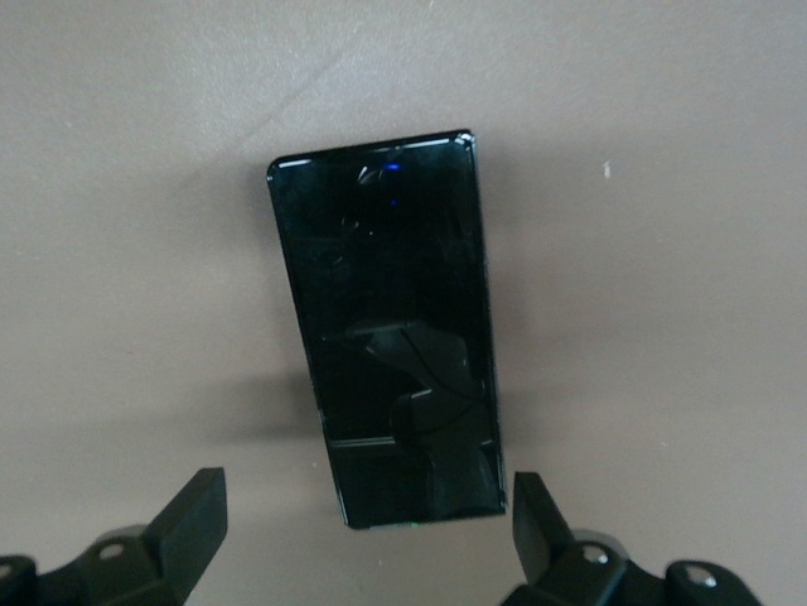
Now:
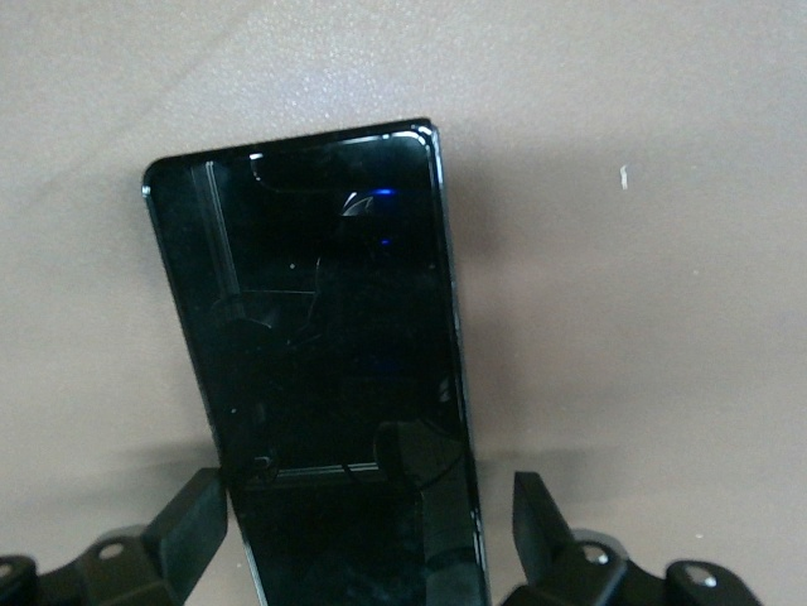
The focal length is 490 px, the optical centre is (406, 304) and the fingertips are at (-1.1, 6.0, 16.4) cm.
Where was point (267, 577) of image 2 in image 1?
[343, 481]
